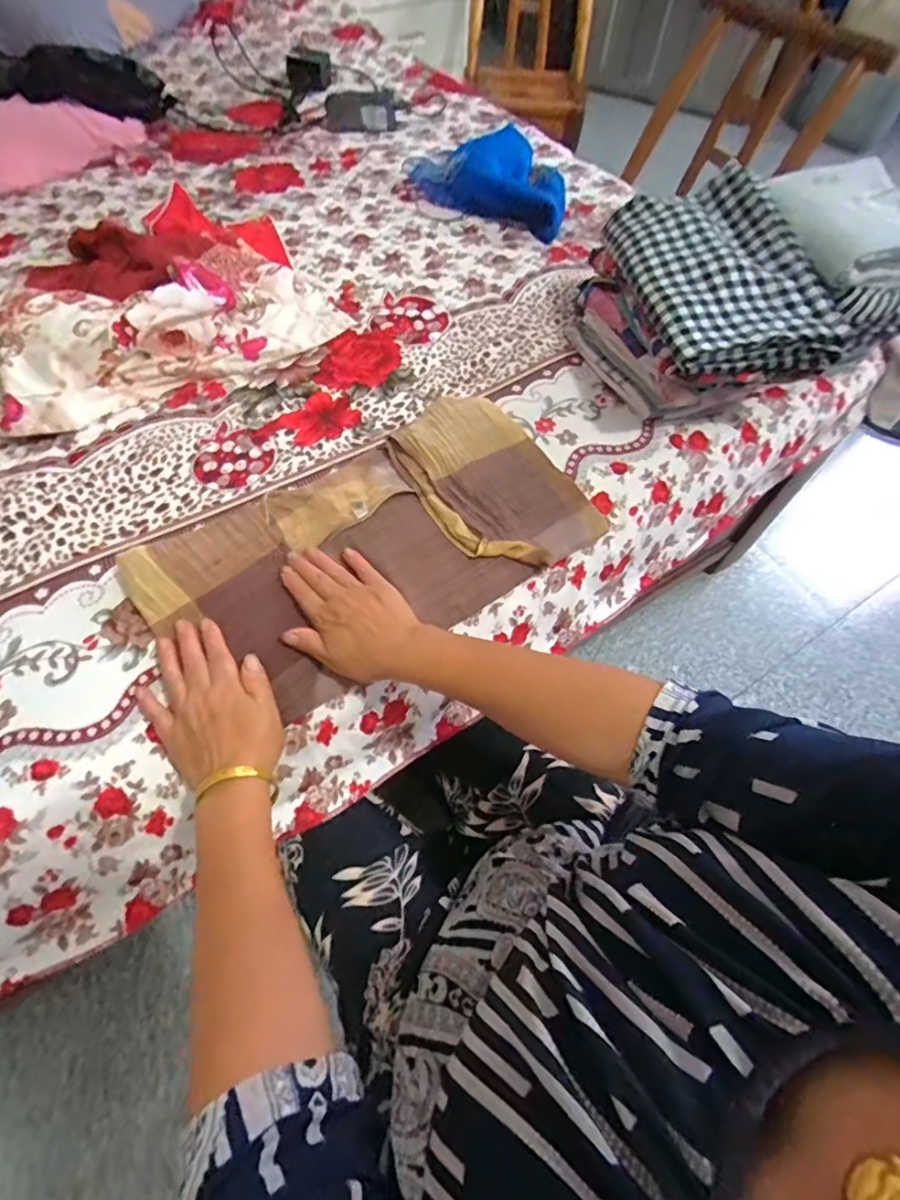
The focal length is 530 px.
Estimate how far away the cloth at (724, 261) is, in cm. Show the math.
Edge pixels: (641, 194), (775, 378)
Physical size ≈ 24.2 cm
Apparent size = √((775 − 641)² + (378 − 194)²) = 228 px
Distance = focal length × physical size ÷ apparent size = 530 × 24.2 ÷ 228 = 56.3 cm
